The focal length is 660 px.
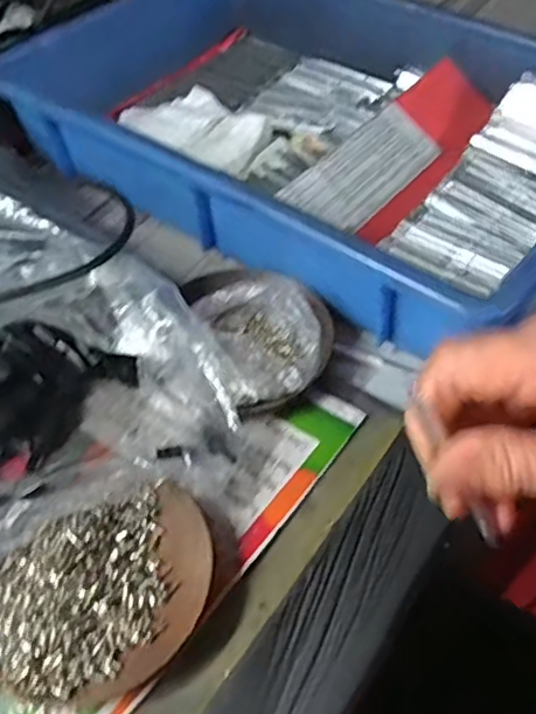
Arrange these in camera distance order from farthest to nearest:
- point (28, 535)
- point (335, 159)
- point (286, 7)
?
point (286, 7)
point (335, 159)
point (28, 535)

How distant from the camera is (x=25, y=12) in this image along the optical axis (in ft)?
1.949

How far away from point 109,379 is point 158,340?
49 mm

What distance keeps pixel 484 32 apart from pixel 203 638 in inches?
19.68

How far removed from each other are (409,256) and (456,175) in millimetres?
92

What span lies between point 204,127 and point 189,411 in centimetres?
28.8

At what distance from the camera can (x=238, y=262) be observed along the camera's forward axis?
0.474 meters

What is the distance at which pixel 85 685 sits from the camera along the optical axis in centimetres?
28.3

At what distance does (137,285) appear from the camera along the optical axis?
38.5 centimetres

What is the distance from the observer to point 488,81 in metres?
0.540

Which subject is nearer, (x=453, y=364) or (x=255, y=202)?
(x=453, y=364)

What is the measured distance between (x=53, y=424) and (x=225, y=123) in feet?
0.989

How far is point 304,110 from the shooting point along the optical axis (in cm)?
59.4

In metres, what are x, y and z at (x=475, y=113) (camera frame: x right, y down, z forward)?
(0.170, -0.198, 0.542)

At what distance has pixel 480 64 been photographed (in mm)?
541

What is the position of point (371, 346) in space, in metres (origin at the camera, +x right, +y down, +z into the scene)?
(0.066, -0.006, 0.416)

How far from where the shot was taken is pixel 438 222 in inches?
17.97

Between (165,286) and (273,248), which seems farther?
(273,248)

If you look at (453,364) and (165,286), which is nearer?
(453,364)

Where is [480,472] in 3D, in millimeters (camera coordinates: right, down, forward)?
(72, 39, 214)

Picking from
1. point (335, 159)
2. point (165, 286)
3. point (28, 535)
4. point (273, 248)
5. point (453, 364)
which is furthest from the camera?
point (335, 159)

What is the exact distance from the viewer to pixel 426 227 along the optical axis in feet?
1.492

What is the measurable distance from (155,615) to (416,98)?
47.4 cm
